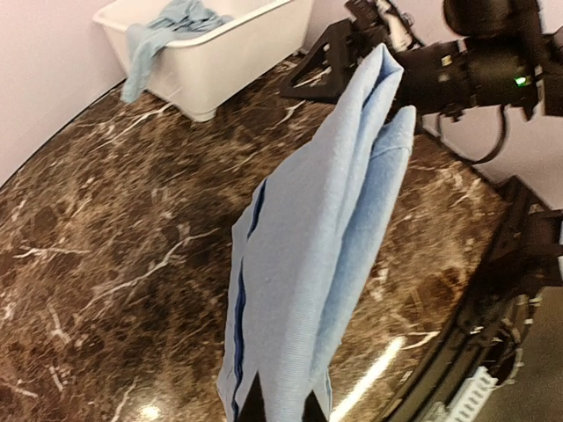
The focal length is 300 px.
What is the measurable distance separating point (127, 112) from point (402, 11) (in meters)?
0.52

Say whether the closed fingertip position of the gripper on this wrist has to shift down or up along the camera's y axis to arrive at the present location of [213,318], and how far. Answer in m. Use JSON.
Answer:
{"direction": "down", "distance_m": 0.075}

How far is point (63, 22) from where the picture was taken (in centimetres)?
36.9

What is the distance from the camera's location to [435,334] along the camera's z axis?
33.0 cm

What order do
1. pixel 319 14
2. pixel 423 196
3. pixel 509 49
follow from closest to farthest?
pixel 509 49
pixel 423 196
pixel 319 14

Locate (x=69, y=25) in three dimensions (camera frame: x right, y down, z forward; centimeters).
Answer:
(-36.7, -33.3, 38.1)

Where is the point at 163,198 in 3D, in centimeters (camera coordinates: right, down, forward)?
(-16.0, -2.0, 41.5)

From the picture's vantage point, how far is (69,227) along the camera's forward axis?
15.55 inches

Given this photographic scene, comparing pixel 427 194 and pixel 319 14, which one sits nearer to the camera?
pixel 427 194

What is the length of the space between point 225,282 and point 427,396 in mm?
297

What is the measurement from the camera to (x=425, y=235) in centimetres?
38.9

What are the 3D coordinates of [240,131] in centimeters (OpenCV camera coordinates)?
(-5.3, -12.8, 46.5)

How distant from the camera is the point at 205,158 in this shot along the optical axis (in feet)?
1.45

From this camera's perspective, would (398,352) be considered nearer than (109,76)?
Yes

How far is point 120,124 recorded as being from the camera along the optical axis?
1.574ft

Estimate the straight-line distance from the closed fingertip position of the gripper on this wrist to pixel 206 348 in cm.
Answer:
27.4

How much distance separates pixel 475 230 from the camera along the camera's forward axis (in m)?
0.39

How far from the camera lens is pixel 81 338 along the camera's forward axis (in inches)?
12.84

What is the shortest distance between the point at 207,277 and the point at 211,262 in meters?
0.02

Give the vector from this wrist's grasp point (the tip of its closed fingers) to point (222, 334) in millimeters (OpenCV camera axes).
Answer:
(-64, 92, 245)

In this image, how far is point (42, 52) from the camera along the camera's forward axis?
0.37 m

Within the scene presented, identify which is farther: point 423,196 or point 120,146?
point 120,146

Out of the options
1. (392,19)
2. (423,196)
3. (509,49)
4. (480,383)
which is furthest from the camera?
(423,196)

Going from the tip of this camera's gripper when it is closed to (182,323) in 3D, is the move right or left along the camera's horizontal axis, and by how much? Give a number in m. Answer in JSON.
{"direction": "left", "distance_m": 0.114}

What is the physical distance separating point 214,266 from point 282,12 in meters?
0.41

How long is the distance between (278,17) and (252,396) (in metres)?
0.51

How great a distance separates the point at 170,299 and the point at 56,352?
0.647 feet
